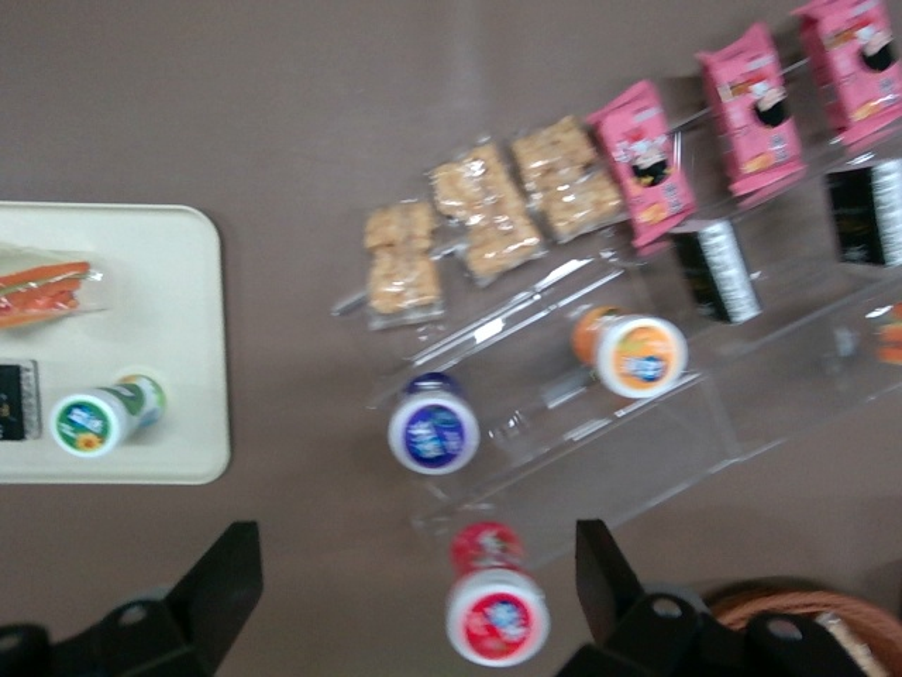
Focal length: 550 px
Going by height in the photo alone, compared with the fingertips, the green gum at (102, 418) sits higher.
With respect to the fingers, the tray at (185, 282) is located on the left.
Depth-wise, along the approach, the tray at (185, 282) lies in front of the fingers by 36.1cm.
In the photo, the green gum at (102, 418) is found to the left of the gripper.
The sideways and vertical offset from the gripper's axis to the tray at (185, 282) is 24.7cm to the left and 6.1cm up.
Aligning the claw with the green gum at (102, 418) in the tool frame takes 28.2cm to the left and 4.7cm down.
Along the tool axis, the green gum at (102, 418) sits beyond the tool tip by 28.0cm.
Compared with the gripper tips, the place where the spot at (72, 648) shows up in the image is lower.
